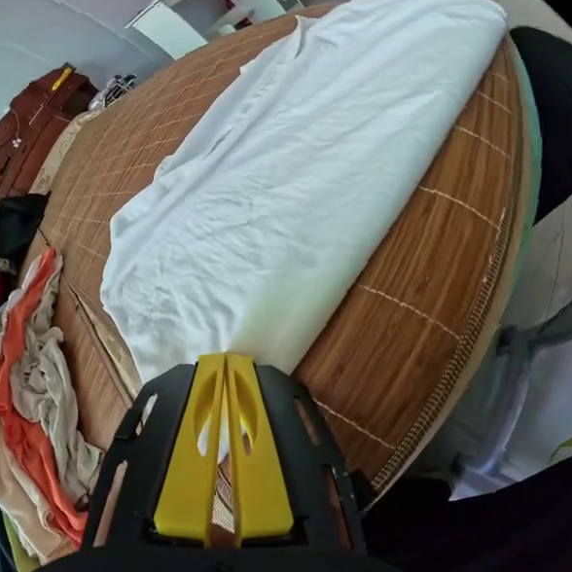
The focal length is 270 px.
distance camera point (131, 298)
29.3 centimetres

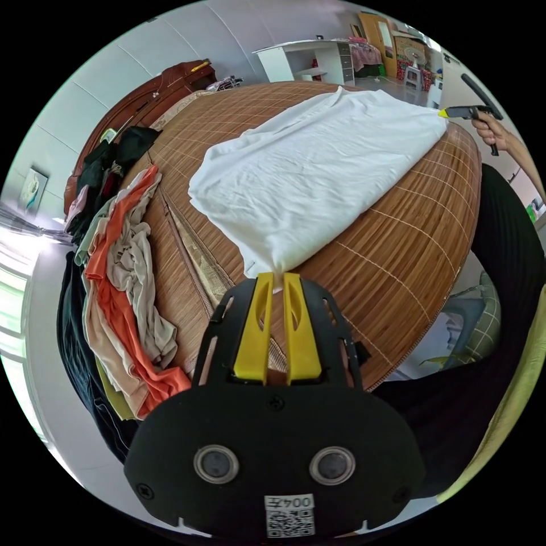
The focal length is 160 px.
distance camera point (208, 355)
6.6 centimetres

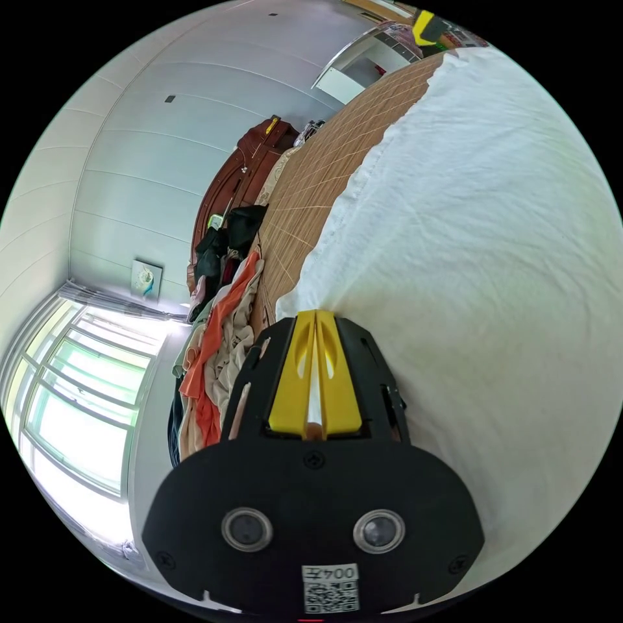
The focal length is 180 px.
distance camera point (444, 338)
6.9 centimetres

